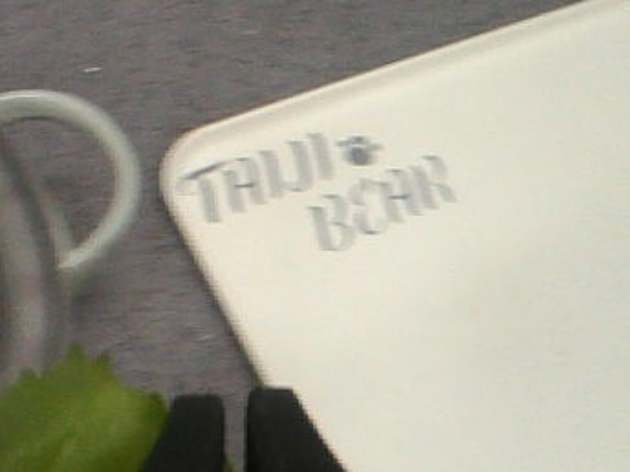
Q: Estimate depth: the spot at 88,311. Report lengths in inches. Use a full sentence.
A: From where the picture was taken, the spot at 88,311 is about 15.7 in away.
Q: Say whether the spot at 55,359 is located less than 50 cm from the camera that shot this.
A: Yep
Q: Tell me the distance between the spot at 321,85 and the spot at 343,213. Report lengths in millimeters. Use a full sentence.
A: In the real scene, the spot at 321,85 and the spot at 343,213 are separated by 87 mm, point to point.
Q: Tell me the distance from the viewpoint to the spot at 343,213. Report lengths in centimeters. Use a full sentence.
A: In this image, the depth of the spot at 343,213 is roughly 45.4 cm.
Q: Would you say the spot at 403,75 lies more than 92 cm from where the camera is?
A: Nope
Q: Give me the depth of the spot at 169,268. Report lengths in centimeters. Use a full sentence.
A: The estimated depth of the spot at 169,268 from the camera is 42.0 cm.
